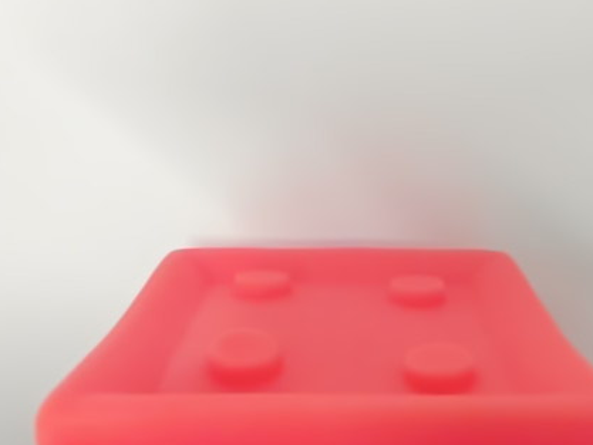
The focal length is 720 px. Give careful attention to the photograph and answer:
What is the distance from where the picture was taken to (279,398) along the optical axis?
68 mm

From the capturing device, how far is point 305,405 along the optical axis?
2.63 inches

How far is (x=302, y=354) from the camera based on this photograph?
7.9cm

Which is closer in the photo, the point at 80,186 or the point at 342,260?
the point at 342,260

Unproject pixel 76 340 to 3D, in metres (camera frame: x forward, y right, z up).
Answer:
(0.132, -0.040, -0.021)

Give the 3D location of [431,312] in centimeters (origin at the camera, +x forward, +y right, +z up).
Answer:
(9.1, 1.7, -1.1)

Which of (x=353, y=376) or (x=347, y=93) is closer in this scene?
(x=353, y=376)

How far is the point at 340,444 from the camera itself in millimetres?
66

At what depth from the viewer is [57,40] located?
12.1 centimetres

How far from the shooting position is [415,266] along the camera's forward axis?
0.103 meters

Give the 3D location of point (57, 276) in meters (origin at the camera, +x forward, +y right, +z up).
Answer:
(0.130, -0.042, -0.010)

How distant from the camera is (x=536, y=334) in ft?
0.268

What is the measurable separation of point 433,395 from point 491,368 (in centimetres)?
1.1

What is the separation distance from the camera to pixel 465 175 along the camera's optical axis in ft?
0.397

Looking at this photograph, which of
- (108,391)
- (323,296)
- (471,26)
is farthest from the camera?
(471,26)

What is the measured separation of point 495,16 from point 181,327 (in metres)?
0.070

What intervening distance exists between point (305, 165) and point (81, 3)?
0.142 ft

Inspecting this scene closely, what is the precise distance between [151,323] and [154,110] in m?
0.049

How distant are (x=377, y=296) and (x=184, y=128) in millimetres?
48

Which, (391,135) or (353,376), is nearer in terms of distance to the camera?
(353,376)

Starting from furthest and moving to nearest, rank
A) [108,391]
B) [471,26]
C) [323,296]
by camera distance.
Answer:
1. [471,26]
2. [323,296]
3. [108,391]

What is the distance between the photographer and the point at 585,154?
0.390 feet
